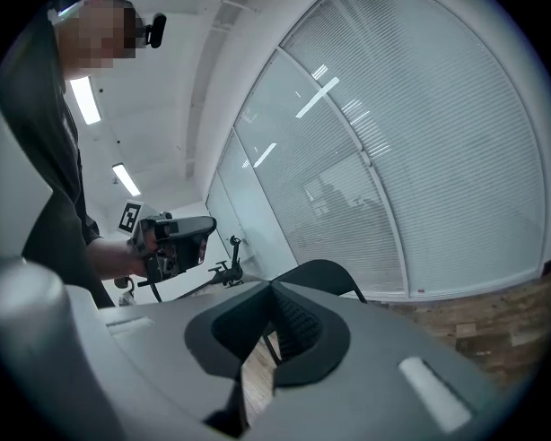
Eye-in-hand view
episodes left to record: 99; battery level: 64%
From where this photo was taken, how far away is the spot at pixel [271, 112]? Report lengths in inches. Answer in JSON. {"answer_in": 46.1}
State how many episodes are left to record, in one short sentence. There are 99 episodes left to record.
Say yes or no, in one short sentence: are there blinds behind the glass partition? Yes, the glass partition has horizontal blinds.
Work out how far the spot at pixel [237, 166] is from the camera's viewpoint. Report lengths in inches. Answer in JSON. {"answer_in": 79.1}
Please report the distance between the lens and the backrest at [318, 277]. Report lengths in inches. Answer in JSON. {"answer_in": 22.1}
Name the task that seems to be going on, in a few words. Operating or testing a hand-held gripper device
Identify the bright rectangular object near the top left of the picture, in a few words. A ceiling light
The spot at pixel [205, 194] or the spot at pixel [303, 156], farther from camera? Answer in JSON. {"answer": "spot at pixel [205, 194]"}
